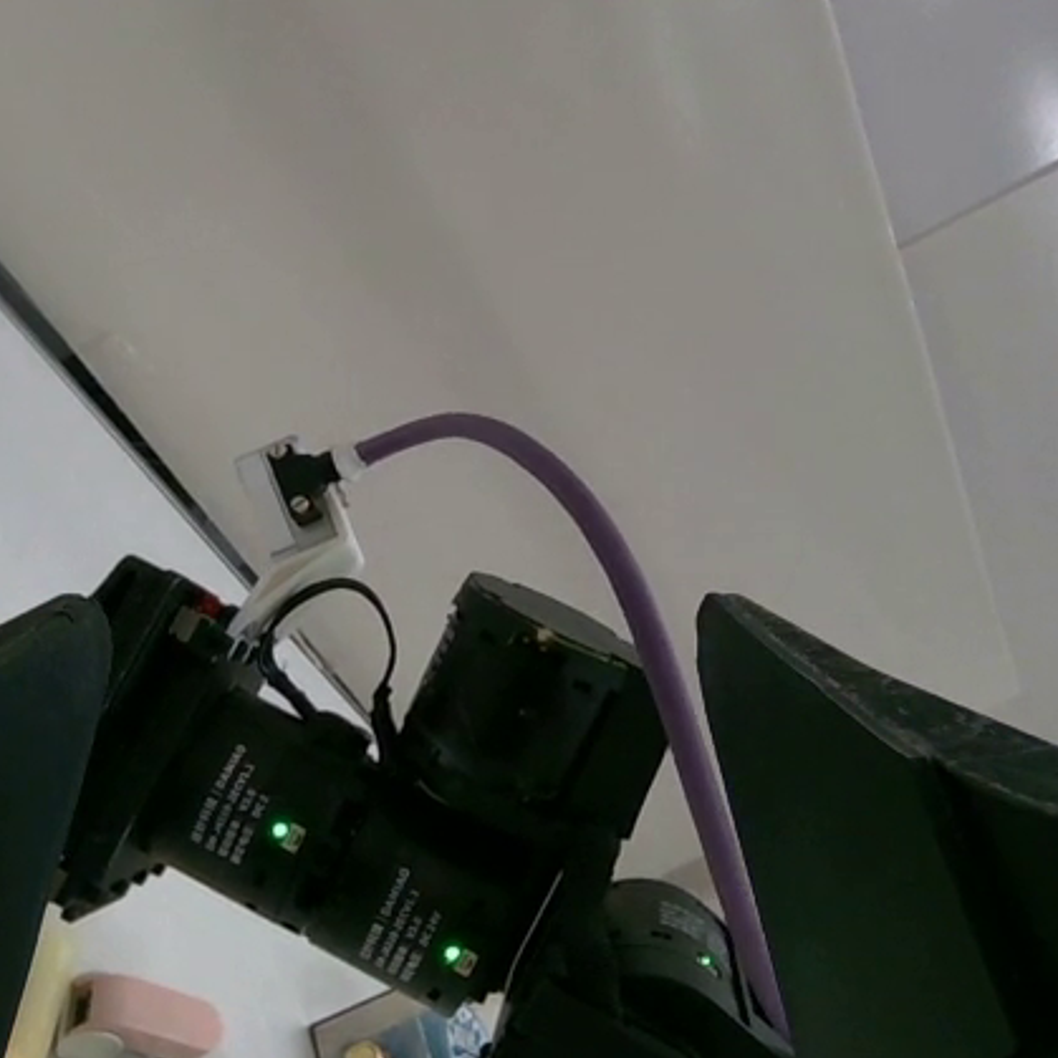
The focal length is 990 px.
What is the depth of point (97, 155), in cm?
65.0
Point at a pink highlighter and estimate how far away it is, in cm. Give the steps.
Position in the image: (124, 1023)
Edge pixels: (64, 1012), (208, 1052)
Size in the image = sqrt((208 - 64)^2 + (1052 - 1012)^2) = 149 px
Real size: about 6.1 cm
Depth = focal length * real size / size in the image = 990 * 6.1 / 149 = 40.5 cm
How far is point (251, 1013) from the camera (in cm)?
50.8
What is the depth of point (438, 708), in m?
0.273
